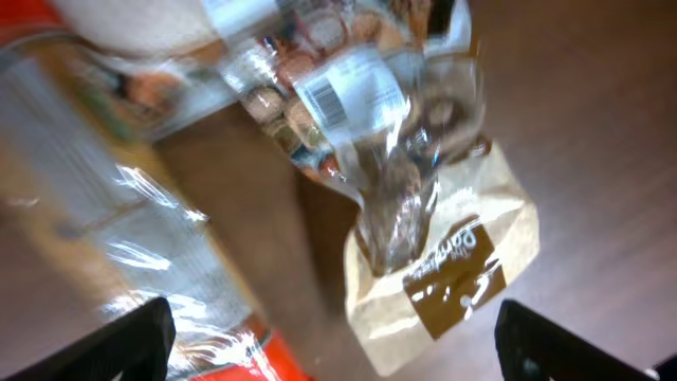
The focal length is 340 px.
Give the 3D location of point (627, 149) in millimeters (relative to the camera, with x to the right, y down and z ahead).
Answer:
(228, -31, 265)

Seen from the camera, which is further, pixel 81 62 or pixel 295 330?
pixel 295 330

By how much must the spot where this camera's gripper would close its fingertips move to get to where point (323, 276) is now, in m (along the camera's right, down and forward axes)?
(-0.009, 0.027, 0.148)

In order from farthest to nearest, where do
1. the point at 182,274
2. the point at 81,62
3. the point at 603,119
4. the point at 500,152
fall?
the point at 603,119 → the point at 500,152 → the point at 182,274 → the point at 81,62

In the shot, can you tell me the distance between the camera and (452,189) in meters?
0.213

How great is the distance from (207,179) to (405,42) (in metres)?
0.141

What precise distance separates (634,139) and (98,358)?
1.144 feet

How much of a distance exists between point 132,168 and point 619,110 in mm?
329

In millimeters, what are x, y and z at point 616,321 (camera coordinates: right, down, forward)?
(249, 117, 302)

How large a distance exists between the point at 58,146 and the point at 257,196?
0.341 feet

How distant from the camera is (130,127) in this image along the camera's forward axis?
6.43 inches

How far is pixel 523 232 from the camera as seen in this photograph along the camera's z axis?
243 millimetres

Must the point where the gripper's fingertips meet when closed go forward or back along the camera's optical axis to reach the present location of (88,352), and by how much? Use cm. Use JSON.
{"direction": "back", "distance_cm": 3.1}

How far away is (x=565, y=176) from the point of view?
260 mm

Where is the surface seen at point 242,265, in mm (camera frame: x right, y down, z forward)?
(-62, 51, 230)

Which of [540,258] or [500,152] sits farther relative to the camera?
[540,258]

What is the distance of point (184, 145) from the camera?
20.7 centimetres

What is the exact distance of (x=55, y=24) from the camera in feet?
0.478

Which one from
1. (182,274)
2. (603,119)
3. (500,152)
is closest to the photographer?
(182,274)

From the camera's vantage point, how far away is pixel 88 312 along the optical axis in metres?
0.219

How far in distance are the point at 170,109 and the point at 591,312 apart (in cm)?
36.4

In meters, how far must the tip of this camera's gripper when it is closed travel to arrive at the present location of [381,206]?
0.100

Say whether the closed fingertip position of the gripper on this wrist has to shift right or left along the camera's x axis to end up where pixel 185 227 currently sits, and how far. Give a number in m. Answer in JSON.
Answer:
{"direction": "left", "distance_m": 0.077}

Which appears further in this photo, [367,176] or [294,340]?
[294,340]

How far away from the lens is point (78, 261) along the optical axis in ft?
0.562

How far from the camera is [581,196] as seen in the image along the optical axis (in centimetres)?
26.7

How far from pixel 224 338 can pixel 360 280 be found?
0.085 meters
